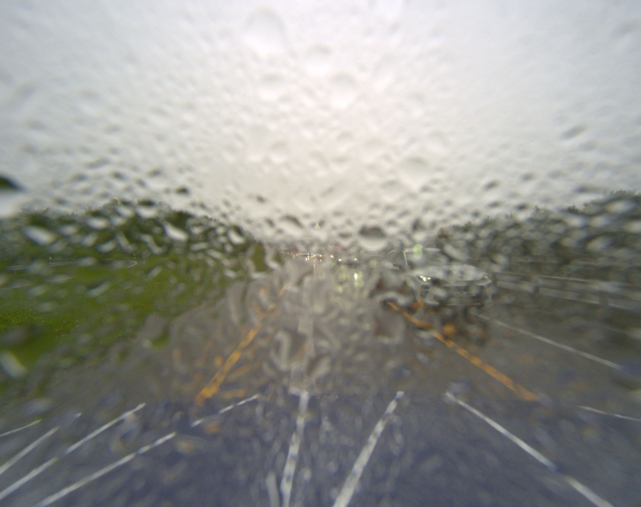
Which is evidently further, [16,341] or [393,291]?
[393,291]

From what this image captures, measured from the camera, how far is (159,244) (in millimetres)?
59543

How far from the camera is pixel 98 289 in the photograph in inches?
468

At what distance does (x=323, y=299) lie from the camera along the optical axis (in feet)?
31.8

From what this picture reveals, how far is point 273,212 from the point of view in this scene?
3210 centimetres

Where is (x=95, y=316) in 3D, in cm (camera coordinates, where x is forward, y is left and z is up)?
(776, 666, -186)

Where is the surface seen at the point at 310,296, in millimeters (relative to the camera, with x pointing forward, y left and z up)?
(10402, 403, -1626)

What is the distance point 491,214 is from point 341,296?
61.7 metres

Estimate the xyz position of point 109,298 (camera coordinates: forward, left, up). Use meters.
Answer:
(9.87, 7.91, -1.69)

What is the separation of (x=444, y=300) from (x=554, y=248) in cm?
4963

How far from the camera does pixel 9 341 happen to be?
17.8 feet

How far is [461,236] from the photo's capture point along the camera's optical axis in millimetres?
66910

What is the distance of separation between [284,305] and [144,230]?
195 ft

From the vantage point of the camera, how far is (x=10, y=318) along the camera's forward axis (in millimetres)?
6946

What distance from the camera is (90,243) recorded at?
56719 mm

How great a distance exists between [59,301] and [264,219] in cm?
2329

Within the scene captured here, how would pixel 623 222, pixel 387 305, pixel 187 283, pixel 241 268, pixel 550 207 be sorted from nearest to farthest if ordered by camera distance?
pixel 387 305
pixel 187 283
pixel 241 268
pixel 623 222
pixel 550 207

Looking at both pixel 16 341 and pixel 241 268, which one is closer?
pixel 16 341

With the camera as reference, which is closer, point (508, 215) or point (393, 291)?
point (393, 291)

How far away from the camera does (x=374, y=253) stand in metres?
40.9

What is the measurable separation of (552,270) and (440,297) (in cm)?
1280

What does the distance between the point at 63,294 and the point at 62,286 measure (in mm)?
2931

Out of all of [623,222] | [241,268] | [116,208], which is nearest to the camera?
[241,268]
